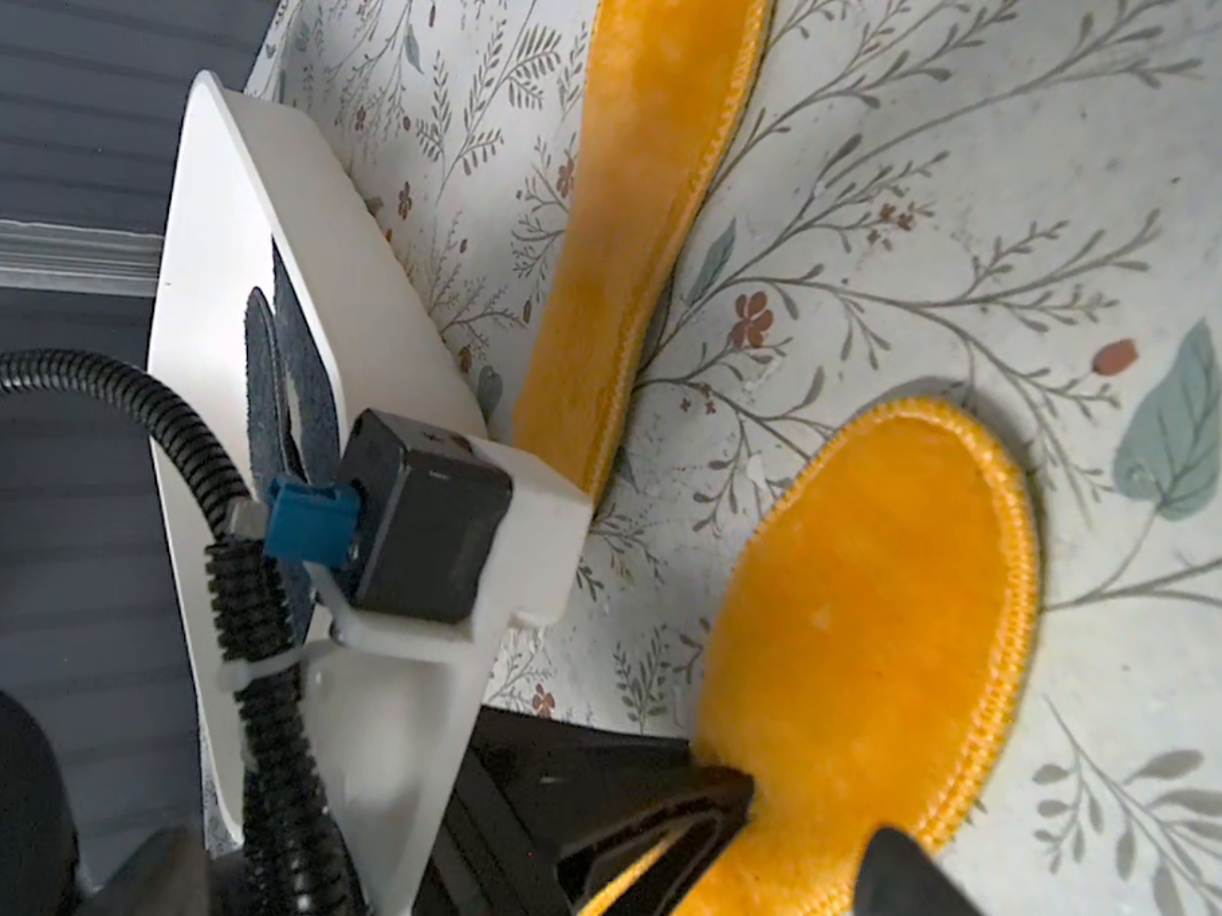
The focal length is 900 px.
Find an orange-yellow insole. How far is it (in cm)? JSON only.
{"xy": [884, 596], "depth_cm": 20.7}
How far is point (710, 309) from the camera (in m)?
0.268
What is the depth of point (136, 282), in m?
0.940
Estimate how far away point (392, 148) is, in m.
0.469
